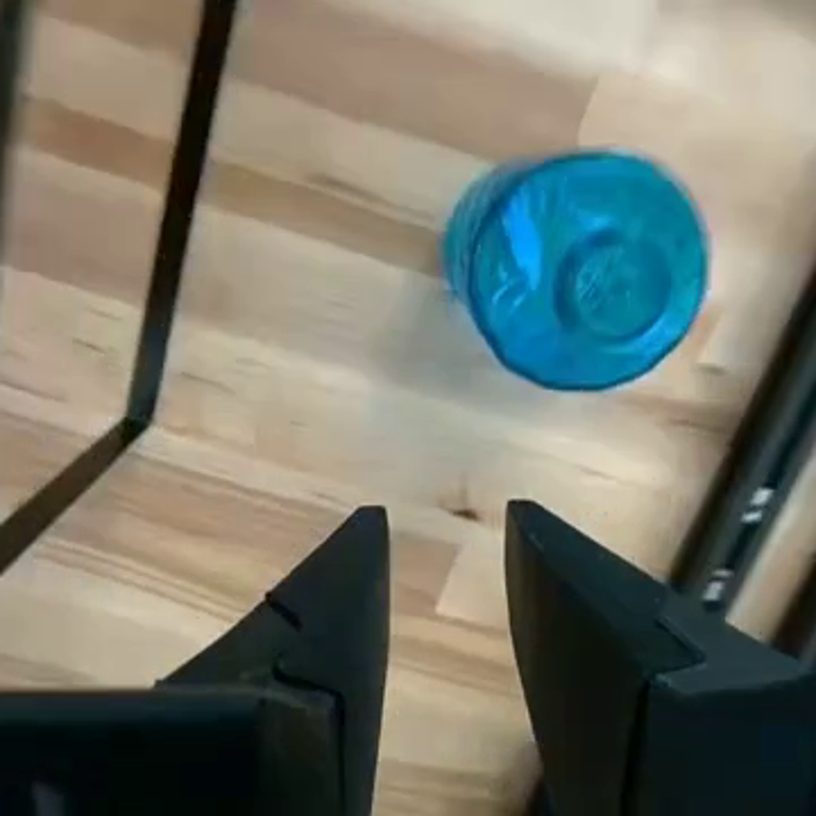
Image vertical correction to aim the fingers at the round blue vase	Up
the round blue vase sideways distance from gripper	Right: 3.7 centimetres
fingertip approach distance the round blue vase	8.2 centimetres
